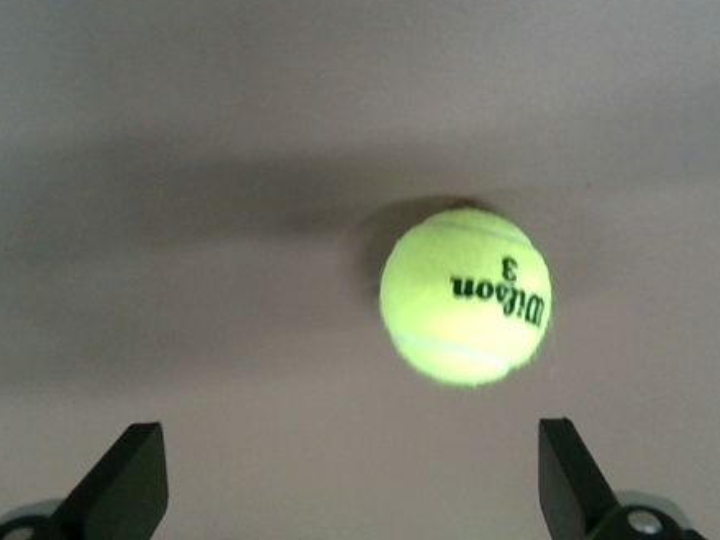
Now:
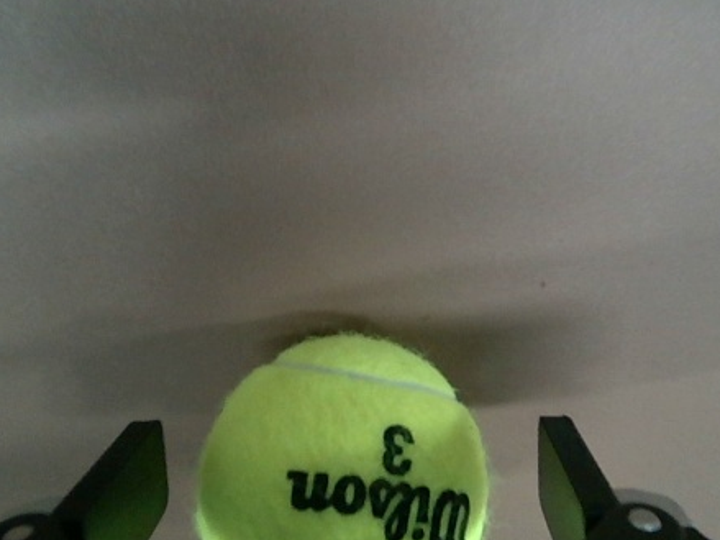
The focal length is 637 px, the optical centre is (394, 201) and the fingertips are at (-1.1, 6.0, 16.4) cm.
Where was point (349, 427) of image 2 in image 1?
[483, 256]
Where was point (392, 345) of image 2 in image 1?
[498, 216]
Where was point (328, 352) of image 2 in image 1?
[463, 216]
